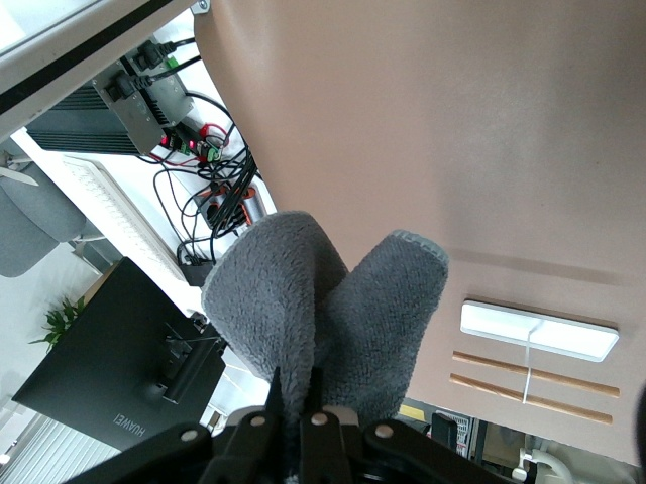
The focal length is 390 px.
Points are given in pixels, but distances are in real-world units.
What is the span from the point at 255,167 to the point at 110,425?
56.9 cm

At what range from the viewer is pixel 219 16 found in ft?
1.39

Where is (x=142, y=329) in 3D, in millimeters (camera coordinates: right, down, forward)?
(-379, 178, 806)

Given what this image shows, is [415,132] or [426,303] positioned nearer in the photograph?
[426,303]

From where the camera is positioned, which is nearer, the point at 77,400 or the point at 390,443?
the point at 390,443

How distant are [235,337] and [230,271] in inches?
1.12

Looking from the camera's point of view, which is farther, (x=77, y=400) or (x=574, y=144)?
(x=77, y=400)

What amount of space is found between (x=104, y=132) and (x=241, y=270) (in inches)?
18.41

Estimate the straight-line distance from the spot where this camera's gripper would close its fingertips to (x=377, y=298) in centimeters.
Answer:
4.9

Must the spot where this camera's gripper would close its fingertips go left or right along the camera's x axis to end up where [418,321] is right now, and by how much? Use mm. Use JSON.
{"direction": "right", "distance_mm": 52}

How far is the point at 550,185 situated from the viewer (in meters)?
0.42

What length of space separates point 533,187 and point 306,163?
11.12 inches

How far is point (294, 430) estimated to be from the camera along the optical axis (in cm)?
12.9

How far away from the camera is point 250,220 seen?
677mm

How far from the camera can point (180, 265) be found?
931mm

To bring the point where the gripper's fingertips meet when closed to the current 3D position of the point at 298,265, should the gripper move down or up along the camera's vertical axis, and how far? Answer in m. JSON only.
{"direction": "up", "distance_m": 0.050}

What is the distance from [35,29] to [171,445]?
35.3 cm

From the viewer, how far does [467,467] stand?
0.308 feet

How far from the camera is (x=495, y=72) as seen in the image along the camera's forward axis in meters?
0.36

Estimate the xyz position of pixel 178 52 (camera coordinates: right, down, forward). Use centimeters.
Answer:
(-18.7, -24.2, 49.2)

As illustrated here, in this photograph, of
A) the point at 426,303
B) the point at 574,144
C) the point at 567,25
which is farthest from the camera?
the point at 574,144

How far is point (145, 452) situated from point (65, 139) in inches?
24.83

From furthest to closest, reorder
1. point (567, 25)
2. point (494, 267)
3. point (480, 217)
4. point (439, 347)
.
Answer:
1. point (439, 347)
2. point (494, 267)
3. point (480, 217)
4. point (567, 25)

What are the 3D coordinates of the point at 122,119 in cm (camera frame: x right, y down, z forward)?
(-25.3, -15.5, 48.4)

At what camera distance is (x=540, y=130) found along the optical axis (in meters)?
0.39

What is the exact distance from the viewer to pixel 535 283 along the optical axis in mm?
529

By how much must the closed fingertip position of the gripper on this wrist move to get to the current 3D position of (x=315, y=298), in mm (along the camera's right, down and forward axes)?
(6, -34, 16)
